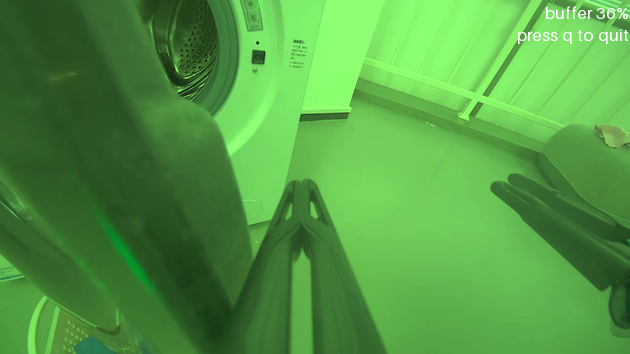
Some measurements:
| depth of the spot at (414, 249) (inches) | 31.0 |
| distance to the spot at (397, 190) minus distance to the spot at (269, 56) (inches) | 23.5 |
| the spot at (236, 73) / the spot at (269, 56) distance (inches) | 2.5 |
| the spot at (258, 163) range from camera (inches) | 21.3 |
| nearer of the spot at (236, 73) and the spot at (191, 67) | spot at (236, 73) |
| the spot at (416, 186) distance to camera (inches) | 41.7 |
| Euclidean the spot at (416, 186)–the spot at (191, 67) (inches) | 38.1 |
